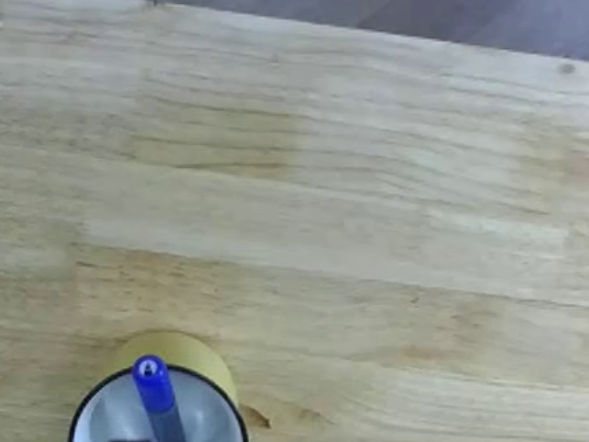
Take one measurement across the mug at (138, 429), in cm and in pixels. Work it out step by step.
Real span ≈ 9.5 cm
Endpoints: (71, 423), (249, 440)
Span in pixels = √((249 - 71)² + (440 - 423)²) = 179 px
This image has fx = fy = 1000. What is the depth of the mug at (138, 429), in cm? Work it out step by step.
Depth = focal length × real span / span in pixels = 1000 × 9.5 / 179 = 53.1 cm
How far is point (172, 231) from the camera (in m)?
0.583
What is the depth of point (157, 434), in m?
0.539
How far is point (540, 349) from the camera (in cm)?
61.2
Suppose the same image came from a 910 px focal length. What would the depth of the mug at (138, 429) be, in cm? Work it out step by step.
Depth = focal length × real span / span in pixels = 910 × 9.5 / 179 = 48.3 cm
